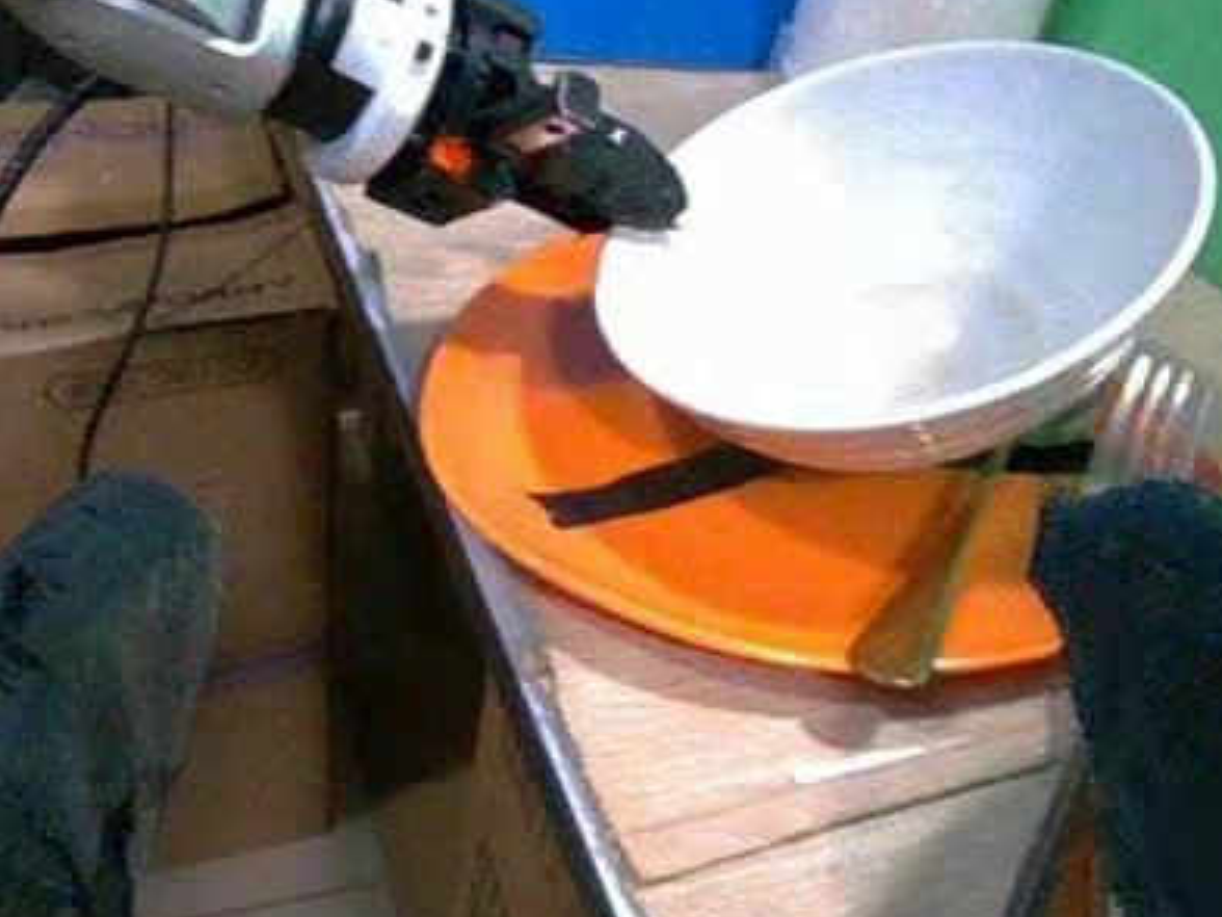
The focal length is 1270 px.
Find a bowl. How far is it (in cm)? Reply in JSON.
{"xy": [924, 247], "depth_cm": 39.2}
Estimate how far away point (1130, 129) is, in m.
0.332
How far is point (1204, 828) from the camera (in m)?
0.079
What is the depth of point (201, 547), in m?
0.100
